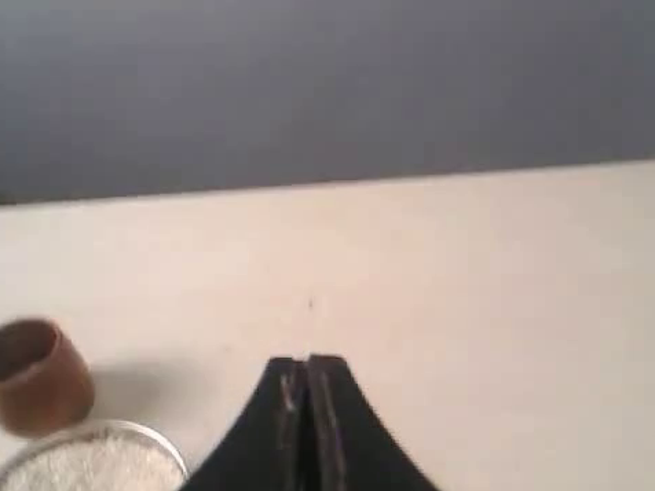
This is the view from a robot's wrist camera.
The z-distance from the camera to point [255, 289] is 61cm.
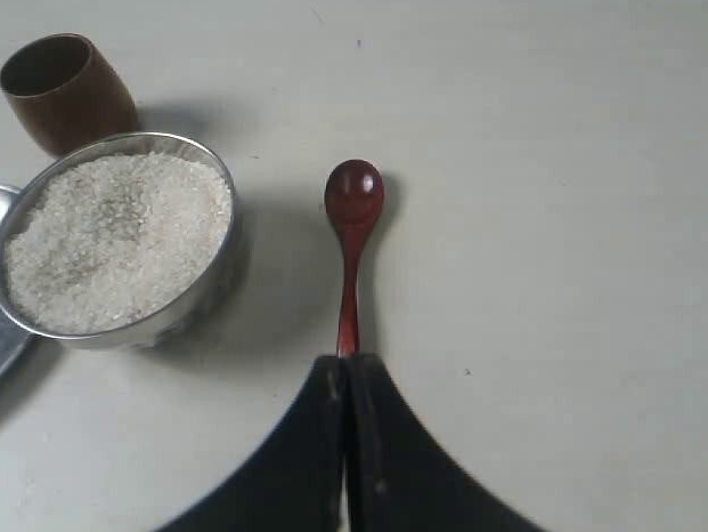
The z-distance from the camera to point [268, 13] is 50cm.
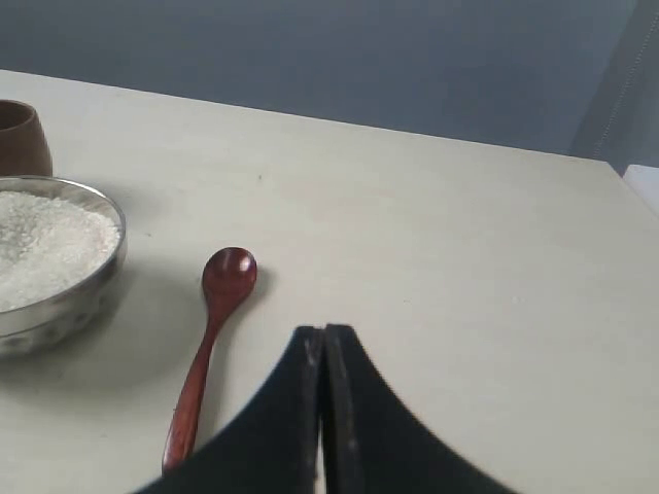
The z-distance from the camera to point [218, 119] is 63cm.
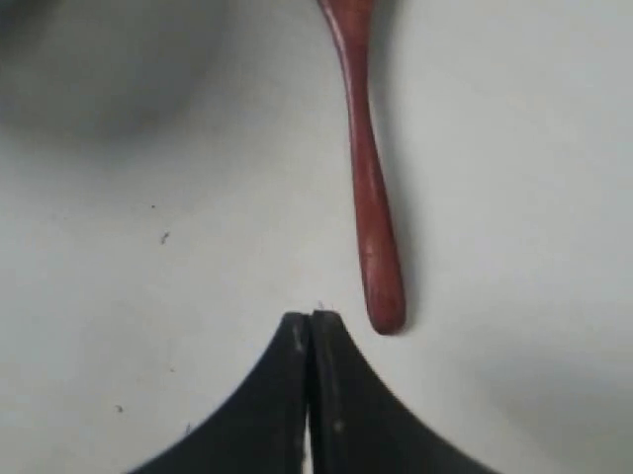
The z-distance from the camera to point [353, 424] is 7cm.
